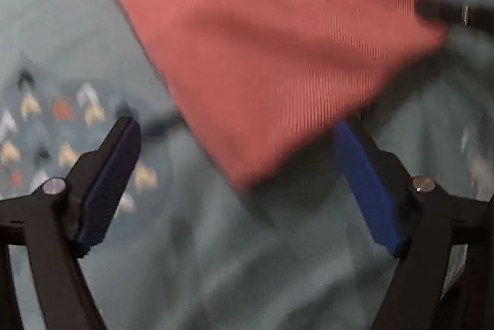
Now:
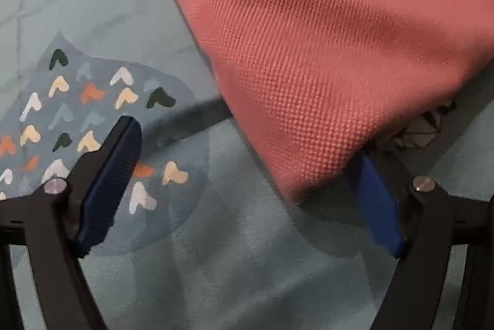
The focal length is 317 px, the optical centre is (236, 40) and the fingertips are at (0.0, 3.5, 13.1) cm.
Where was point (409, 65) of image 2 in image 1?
[335, 77]
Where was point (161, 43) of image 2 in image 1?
[120, 61]
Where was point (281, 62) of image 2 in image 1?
[227, 77]
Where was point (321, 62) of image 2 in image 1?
[262, 77]
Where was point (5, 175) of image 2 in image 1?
out of view
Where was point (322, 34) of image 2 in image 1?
[262, 53]
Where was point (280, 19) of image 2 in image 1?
[226, 40]
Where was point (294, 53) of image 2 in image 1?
[239, 70]
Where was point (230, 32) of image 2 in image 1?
[182, 51]
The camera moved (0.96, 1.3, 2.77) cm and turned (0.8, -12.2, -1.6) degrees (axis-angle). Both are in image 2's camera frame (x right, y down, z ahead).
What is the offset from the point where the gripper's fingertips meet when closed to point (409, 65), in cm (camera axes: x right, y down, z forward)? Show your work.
Same point in image 1: (335, 77)
Lens distortion: large, but it has little effect on this depth
With the camera's turn undone = (335, 77) rotated by (-0.8, 12.2, 1.6) degrees = (415, 89)
Parallax in y = 89 - 65 = 24 px
Pixels from centre = 89 - 40 = 49 px
Depth = (focal length * move down - pixels from centre * move ahead) / parallax = (317 * 1.3 - 49 * 2.77) / 24 = (412.1 - 135.73) / 24 = 276.37 / 24 = 11.5 cm
Right of the camera: about 7.1 cm
Down from the camera: about 1.0 cm
Offset = (right, down, depth) - fingertips = (7.1, 1.0, 11.5) - (0.0, 3.5, 13.1) = (7.1, -2.5, -1.6) cm
Is that point where the fingertips would close? no
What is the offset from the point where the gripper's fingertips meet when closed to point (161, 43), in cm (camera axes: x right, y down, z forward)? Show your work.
Same point in image 1: (120, 61)
Lens distortion: too large to triangulate
Depth by eye: about 17.1 cm
Right of the camera = (x - centre x) * depth / focal length = (161 - 236) * 17.1 / 317 = -4.0 cm
Down from the camera = (y - centre y) * depth / focal length = (43 - 40) * 17.1 / 317 = 0.2 cm
Offset = (right, down, depth) - fingertips = (-4.0, 0.2, 17.1) - (0.0, 3.5, 13.1) = (-4.0, -3.3, 4.0) cm
Is that point where the fingertips would close? no
